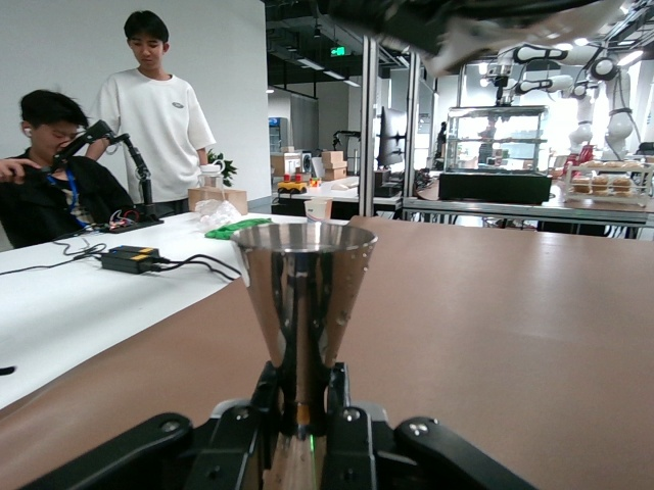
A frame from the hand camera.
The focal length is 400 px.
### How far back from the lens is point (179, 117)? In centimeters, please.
203.5 cm

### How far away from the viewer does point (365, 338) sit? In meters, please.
0.536 m

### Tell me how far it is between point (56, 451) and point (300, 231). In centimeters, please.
33.8 cm

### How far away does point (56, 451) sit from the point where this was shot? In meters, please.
0.330 m

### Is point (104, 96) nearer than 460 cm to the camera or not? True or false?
True

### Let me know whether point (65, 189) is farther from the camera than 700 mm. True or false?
True

